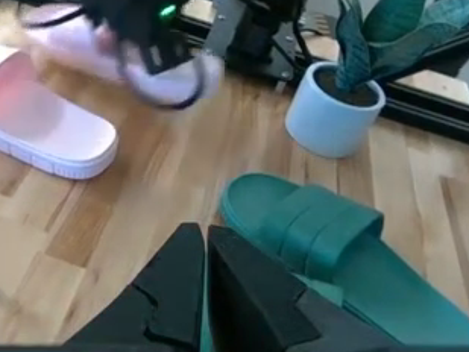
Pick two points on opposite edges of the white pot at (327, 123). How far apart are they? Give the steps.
Real span ≈ 9.3 cm
Opposite edges: (295, 94), (367, 129)
Span in pixels = √((367 - 295)² + (129 - 94)²) = 80 px
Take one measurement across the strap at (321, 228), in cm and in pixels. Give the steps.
Real span ≈ 7.1 cm
Opposite edges: (289, 196), (344, 251)
Span in pixels = √((344 - 289)² + (251 - 196)²) = 78 px
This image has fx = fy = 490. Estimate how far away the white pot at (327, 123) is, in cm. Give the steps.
Distance = focal length × real span / span in pixels = 490 × 9.3 / 80 = 57.0 cm
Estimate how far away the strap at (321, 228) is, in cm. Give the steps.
Distance = focal length × real span / span in pixels = 490 × 7.1 / 78 = 44.6 cm
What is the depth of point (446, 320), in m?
0.418
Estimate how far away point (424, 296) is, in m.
0.423
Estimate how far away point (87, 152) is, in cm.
47.7
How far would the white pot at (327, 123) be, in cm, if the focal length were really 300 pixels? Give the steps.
Distance = focal length × real span / span in pixels = 300 × 9.3 / 80 = 34.9 cm
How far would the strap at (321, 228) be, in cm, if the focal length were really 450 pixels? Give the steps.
Distance = focal length × real span / span in pixels = 450 × 7.1 / 78 = 41.0 cm
